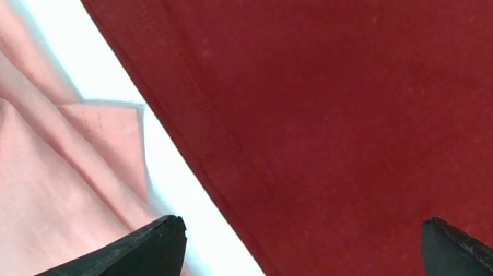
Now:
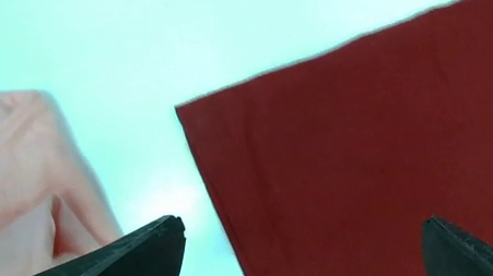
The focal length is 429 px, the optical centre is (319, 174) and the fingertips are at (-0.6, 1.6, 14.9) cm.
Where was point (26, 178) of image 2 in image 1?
out of view
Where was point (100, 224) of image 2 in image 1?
[35, 64]
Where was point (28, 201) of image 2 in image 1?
out of view
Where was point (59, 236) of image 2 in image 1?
out of view
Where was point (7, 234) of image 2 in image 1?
out of view
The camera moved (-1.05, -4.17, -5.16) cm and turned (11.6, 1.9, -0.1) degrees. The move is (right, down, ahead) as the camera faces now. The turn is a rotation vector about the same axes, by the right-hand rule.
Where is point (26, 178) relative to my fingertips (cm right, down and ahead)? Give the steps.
Same point in image 1: out of view, so can't triangulate
Depth by eye ≈ 25.2 cm
Right of the camera ≈ -17.4 cm
Down from the camera ≈ 0.2 cm
From the fingertips = (right, down, depth) − fingertips = (-17.4, 0.2, 25.2) − (-0.6, 1.6, 14.9) = (-16.8, -1.4, 10.3) cm
If I closed now, would that point be between the fingertips? no
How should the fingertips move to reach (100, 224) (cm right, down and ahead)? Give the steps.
Same point in image 1: (35, 64)
Lens distortion: small
Without the rotation = (35, 64) rotated by (-11.6, -1.9, 0.1) degrees = (23, 151)
Shift in x = 23 − 100 = -77 px
Pixels from centre = 23 − 319 = -296 px
Depth = (focal length × move right − pixels from centre × move ahead) / shift = (429 × (-1.05) − (-296) × (-5.16)) / (-77) = (-450.45 − 1527.36) / (-77) = -1977.81 / (-77) = 25.7 cm
Right of the camera = (x − centre x) × depth / focal length = (100 − 319) × 25.7 / 429 = -13.1 cm
Down from the camera = (y − centre y) × depth / focal length = (224 − 174) × 25.7 / 429 = 3.0 cm
From the fingertips = (right, down, depth) − fingertips = (-13.1, 3.0, 25.7) − (-0.6, 1.6, 14.9) = (-12.5, 1.4, 10.8) cm
If I closed now, would that point be between the fingertips? no
